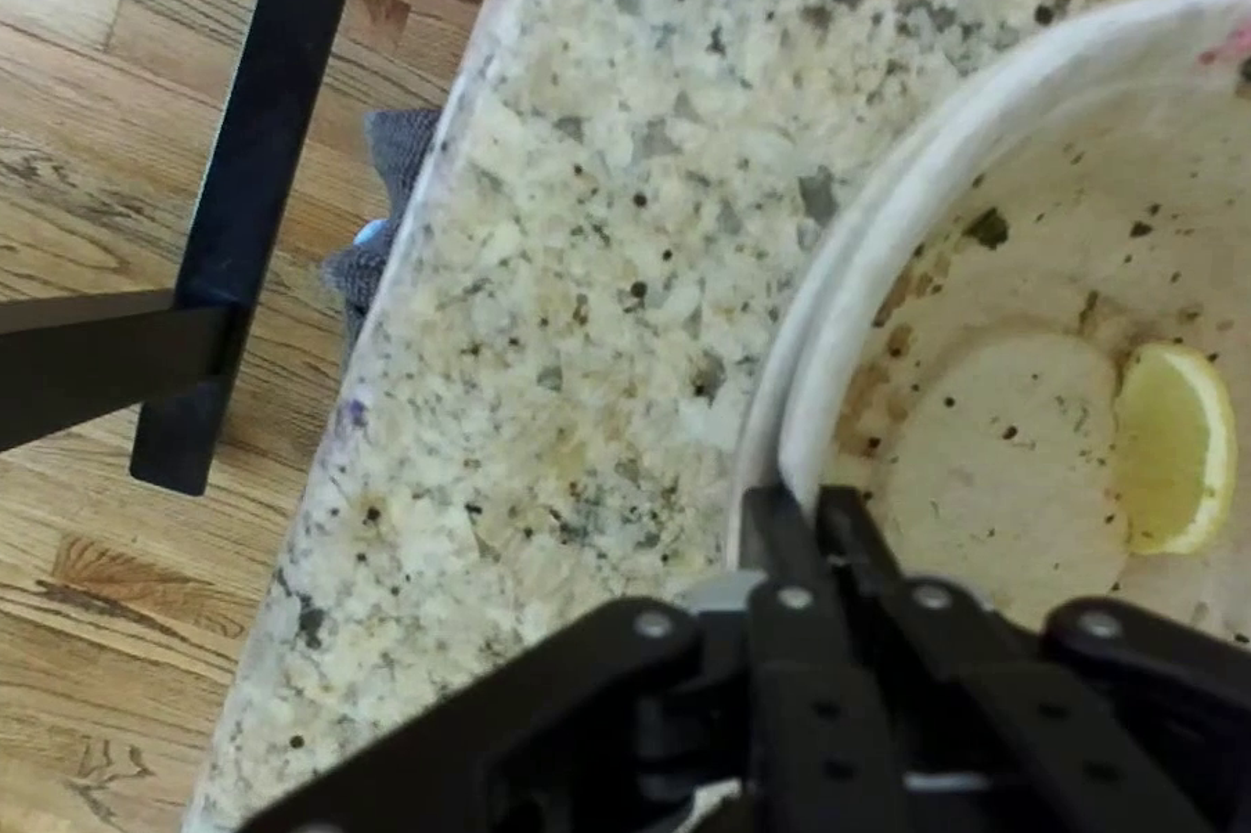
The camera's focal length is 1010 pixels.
Query: What is the length of the yellow lemon wedge at its widest or tallest, whichever is longer?
A: 6 mm B: 23 mm C: 48 mm D: 11 mm
Result: C
